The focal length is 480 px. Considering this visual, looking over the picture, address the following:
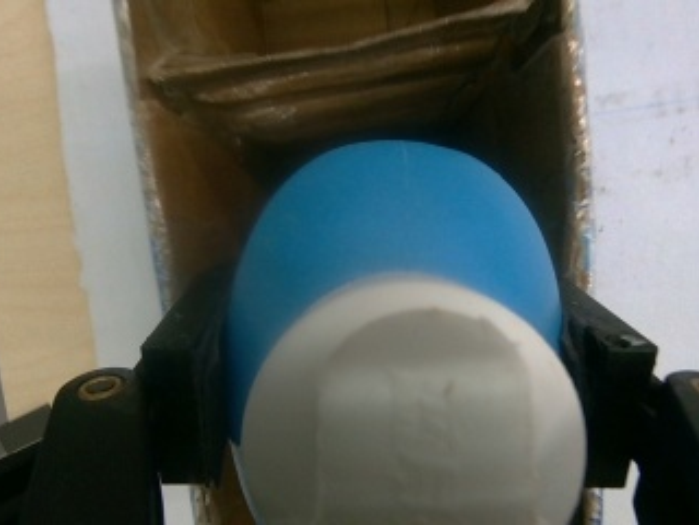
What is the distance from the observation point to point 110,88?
285mm

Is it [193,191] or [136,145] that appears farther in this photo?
[193,191]

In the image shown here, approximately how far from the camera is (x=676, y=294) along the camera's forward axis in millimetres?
274

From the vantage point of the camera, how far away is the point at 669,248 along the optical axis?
272mm

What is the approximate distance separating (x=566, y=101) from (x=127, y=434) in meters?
0.108

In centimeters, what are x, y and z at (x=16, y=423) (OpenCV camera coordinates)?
(-23.2, 11.2, 31.7)

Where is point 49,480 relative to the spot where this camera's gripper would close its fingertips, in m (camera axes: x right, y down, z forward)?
(-0.038, 0.017, -0.062)

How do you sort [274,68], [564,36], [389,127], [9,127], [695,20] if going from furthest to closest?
[9,127] > [695,20] > [389,127] > [274,68] > [564,36]

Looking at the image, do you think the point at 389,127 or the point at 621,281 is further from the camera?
the point at 621,281

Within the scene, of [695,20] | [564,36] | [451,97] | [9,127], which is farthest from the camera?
[9,127]

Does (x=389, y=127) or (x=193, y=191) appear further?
(x=389, y=127)

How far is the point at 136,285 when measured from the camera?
0.957 ft

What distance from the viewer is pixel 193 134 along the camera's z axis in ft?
0.458

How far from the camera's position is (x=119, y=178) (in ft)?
0.946

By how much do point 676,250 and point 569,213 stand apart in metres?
0.209

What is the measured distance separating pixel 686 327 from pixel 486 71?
21.6 cm

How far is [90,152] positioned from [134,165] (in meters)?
0.030

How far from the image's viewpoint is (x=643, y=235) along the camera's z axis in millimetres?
272

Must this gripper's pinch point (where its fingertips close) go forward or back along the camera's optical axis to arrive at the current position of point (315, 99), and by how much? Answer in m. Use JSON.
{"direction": "forward", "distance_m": 0.053}

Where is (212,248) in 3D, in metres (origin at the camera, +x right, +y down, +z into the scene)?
(-0.043, -0.004, 0.146)

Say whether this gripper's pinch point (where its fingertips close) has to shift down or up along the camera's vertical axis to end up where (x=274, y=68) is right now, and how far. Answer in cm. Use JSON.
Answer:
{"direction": "up", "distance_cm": 6.0}

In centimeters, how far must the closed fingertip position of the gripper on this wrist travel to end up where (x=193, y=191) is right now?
6.2

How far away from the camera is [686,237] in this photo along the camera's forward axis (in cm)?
27.1

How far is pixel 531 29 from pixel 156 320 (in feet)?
0.849

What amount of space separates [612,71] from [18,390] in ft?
1.392

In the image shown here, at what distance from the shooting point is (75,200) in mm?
291

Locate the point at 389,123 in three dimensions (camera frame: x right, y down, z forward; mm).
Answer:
(17, -58, 199)
